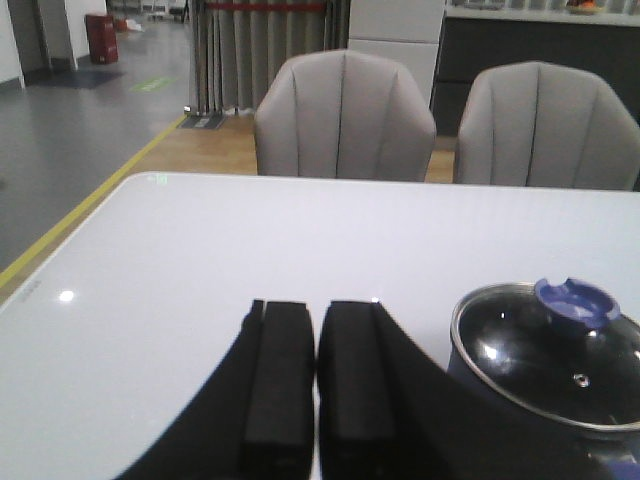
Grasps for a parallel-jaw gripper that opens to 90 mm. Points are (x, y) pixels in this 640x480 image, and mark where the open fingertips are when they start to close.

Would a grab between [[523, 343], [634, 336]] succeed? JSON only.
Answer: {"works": true}

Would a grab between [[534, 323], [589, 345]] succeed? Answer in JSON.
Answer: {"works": false, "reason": "too_narrow"}

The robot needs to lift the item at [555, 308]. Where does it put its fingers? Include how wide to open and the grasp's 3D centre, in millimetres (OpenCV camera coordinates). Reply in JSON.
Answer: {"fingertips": [[516, 305], [624, 358]], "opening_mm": 89, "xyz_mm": [198, 90, 400]}

